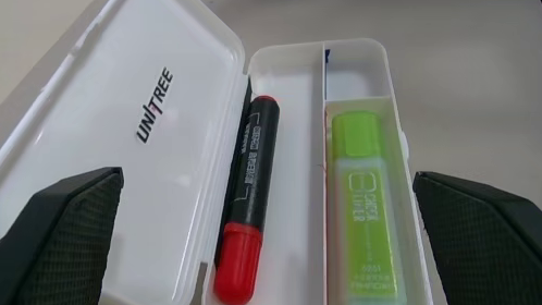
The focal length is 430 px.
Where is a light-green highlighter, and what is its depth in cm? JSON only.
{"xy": [370, 273], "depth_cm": 17.8}
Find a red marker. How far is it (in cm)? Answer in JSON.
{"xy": [243, 234], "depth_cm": 19.5}
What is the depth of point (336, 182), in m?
0.218
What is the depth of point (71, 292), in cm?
7.1
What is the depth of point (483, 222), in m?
0.074
